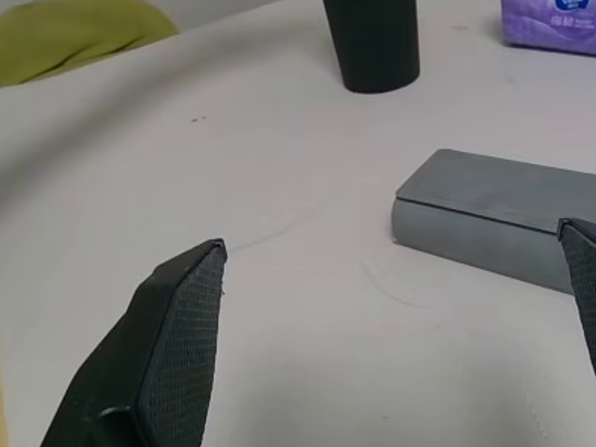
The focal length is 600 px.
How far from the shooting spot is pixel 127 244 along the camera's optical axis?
0.346m

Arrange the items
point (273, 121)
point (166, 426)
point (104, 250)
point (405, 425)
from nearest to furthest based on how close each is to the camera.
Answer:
point (166, 426) → point (405, 425) → point (104, 250) → point (273, 121)

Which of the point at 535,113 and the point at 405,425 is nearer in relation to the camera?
the point at 405,425

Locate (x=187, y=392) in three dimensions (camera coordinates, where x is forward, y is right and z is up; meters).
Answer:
(0.102, -0.018, -0.028)

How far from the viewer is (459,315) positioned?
0.246 metres

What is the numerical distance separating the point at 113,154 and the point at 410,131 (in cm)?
22.0

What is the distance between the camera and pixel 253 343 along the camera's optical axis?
0.855 feet

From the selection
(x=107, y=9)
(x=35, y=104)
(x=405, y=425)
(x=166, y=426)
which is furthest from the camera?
(x=107, y=9)

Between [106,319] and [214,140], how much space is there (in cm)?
18.0

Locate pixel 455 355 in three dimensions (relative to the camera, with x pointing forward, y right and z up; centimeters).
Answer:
(23.0, 6.2, -5.2)

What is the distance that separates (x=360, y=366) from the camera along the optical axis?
0.776ft

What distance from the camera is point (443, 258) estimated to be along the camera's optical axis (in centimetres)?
27.8

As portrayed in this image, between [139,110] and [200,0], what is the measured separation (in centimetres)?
73.5

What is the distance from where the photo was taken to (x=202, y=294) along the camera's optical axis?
116 mm

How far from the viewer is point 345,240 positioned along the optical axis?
1.007ft

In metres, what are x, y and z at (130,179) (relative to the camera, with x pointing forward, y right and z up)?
(0.412, -0.113, 0.030)

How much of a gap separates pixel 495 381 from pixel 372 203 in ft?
0.447

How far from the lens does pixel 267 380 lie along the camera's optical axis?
0.242 m

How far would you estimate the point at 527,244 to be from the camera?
0.244 meters

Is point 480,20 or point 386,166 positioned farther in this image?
point 480,20

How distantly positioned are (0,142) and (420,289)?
0.412 meters

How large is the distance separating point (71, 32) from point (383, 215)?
2.652 ft

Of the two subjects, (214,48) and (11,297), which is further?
(214,48)
